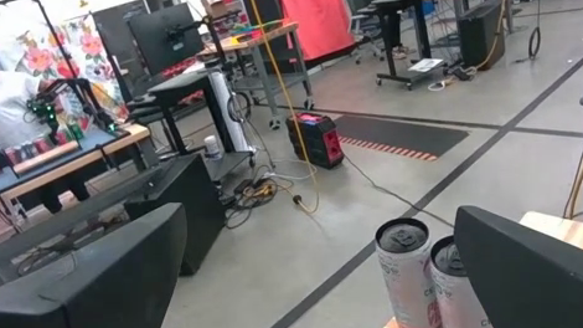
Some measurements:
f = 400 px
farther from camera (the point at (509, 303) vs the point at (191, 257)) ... the point at (191, 257)
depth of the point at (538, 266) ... 0.08 m
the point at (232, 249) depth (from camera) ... 2.63 m
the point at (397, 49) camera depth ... 4.97 m
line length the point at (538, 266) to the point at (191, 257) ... 2.55 m
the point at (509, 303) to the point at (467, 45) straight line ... 4.60 m
